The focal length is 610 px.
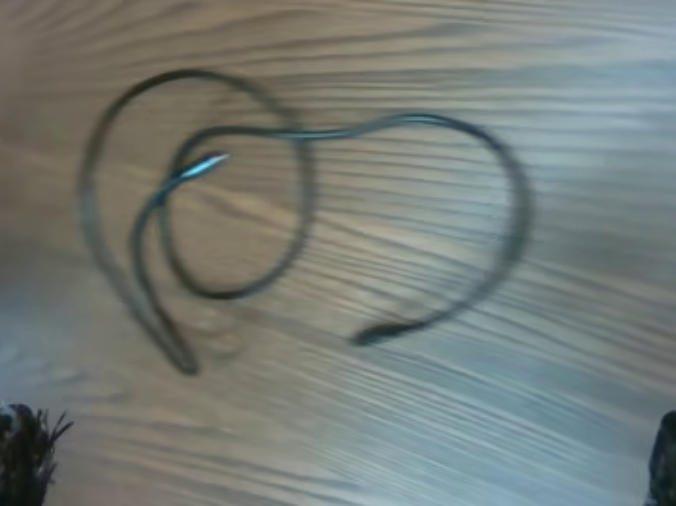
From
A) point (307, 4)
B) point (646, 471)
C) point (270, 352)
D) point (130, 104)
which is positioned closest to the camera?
point (646, 471)

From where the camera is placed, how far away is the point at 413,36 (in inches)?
13.48

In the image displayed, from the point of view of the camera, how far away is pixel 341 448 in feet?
1.287

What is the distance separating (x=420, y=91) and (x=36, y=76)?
30.9cm

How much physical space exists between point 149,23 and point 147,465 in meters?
0.319

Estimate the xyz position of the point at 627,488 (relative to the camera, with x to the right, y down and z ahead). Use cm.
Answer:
(15.3, 12.4, 32.2)

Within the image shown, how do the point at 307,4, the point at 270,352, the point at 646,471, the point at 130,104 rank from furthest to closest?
the point at 130,104
the point at 270,352
the point at 307,4
the point at 646,471

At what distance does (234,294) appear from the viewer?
413 millimetres

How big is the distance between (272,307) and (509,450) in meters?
0.168

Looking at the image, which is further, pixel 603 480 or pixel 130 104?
pixel 130 104

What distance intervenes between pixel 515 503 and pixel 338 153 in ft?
0.743

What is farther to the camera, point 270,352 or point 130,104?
point 130,104

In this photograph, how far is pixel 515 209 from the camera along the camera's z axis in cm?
33.0

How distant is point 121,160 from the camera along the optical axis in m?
0.442

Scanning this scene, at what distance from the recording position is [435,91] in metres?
0.341

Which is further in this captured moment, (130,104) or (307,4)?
(130,104)

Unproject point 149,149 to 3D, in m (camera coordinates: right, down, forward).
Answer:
(-0.132, -0.073, 0.431)

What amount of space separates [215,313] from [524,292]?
206 millimetres

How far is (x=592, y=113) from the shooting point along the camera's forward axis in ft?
1.009

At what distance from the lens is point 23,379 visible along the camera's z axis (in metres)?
0.510

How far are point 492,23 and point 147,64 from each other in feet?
0.785

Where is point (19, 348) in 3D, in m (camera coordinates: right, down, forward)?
(-0.258, 0.077, 0.507)

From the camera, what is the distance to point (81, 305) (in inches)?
18.63
